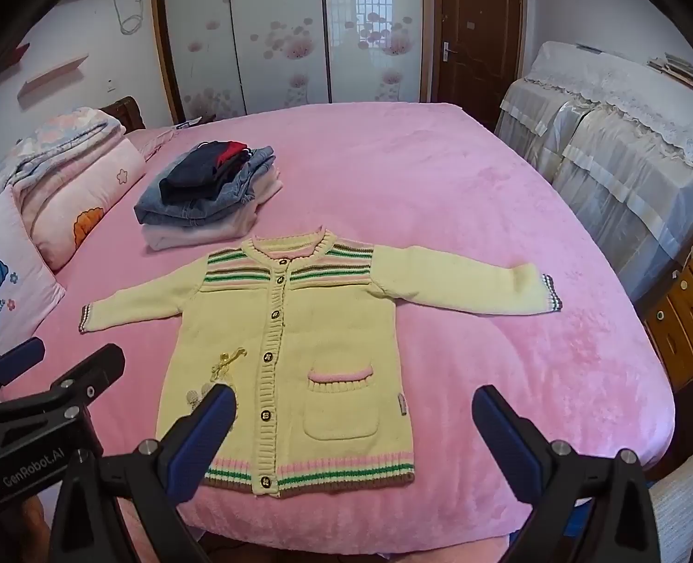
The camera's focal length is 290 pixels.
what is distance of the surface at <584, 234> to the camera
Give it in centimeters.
48.2

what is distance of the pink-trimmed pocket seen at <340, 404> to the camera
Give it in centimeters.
28.4

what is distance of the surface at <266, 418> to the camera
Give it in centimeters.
27.3

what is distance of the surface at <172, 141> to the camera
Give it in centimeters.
127.4

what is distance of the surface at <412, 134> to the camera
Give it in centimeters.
89.9

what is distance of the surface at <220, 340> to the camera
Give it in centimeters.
35.2

